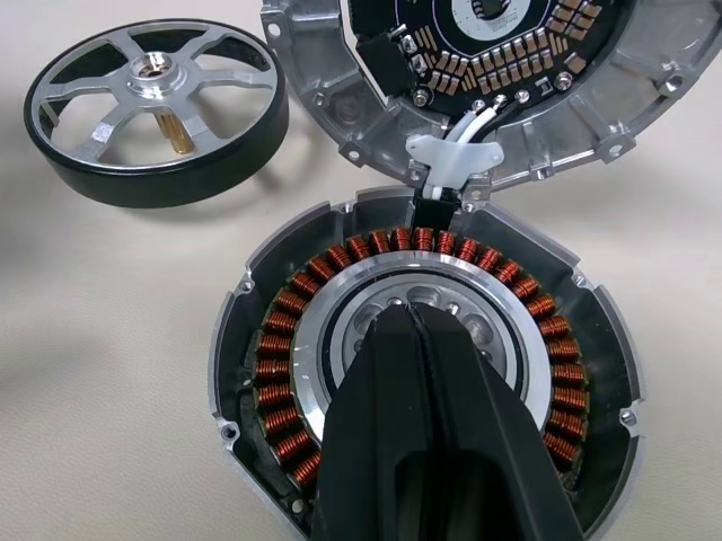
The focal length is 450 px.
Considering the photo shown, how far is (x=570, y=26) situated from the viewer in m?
0.090

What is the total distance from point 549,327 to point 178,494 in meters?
0.103

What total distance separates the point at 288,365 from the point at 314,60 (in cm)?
6.9

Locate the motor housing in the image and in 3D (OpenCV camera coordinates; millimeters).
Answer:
(270, 349), at (-20, 19, 104)

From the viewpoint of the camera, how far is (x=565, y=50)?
94 millimetres

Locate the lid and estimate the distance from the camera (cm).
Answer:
[632, 103], 9.7 cm

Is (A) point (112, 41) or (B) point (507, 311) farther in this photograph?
(A) point (112, 41)

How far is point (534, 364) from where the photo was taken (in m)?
0.106

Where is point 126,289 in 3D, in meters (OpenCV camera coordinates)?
(-0.075, 0.006, 0.145)

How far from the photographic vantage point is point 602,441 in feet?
0.318

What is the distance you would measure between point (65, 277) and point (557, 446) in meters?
0.154

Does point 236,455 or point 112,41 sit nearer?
point 236,455

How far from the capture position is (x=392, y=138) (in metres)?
0.110

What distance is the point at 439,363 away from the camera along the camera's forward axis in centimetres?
6.9

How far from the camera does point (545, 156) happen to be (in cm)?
10.9

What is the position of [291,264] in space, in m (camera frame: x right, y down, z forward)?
(-0.017, -0.001, 0.117)

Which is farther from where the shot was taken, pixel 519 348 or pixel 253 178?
pixel 253 178

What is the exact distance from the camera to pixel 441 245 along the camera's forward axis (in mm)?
122

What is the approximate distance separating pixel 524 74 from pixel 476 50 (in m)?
0.012
